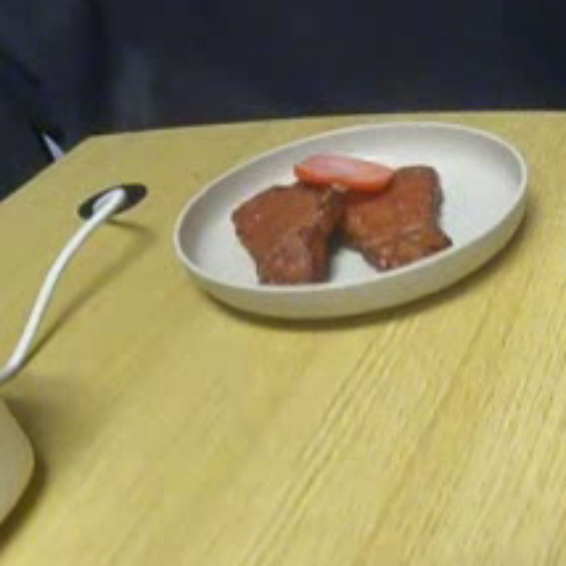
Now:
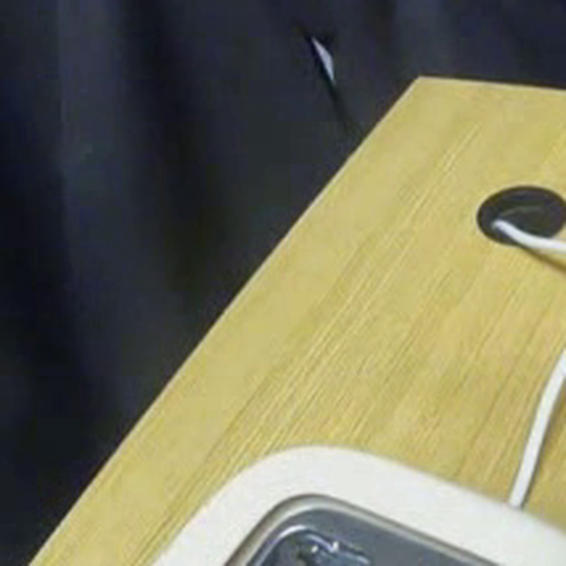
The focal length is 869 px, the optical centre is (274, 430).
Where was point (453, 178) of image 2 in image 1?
[77, 191]
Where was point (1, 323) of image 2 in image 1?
out of view
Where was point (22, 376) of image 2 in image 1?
out of view
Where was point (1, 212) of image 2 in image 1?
out of view
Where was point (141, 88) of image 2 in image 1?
out of view
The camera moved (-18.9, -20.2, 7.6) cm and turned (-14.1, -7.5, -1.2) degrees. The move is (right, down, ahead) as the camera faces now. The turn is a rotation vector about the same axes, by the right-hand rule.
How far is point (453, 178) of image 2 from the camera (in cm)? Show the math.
Match in image 1: (77, 191)
Lens distortion: too large to triangulate
Estimated depth ~ 54.5 cm
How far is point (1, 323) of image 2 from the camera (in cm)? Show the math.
Match in image 1: out of view, so can't triangulate
Estimated depth ~ 78.3 cm
